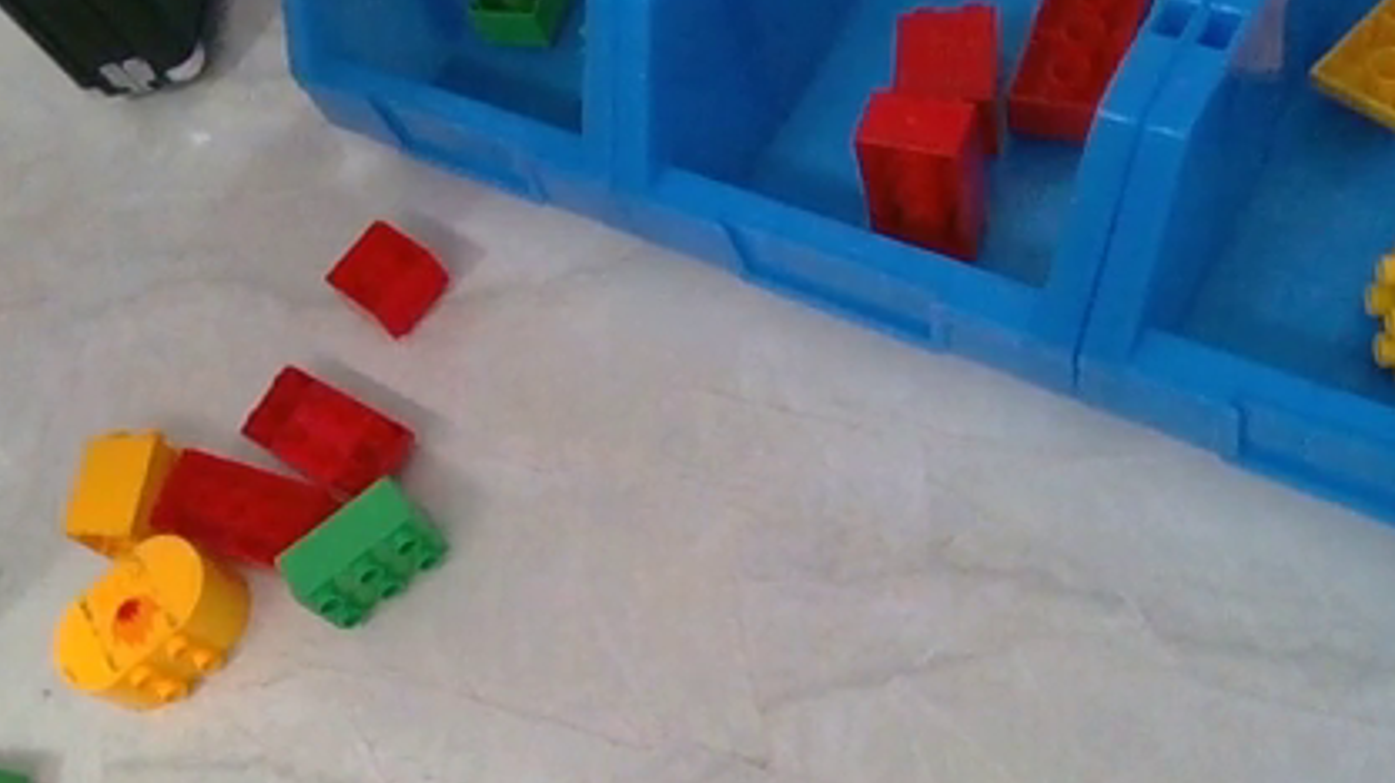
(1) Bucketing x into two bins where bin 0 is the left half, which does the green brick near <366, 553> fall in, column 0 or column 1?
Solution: Column 0
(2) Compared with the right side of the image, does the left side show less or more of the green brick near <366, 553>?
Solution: More
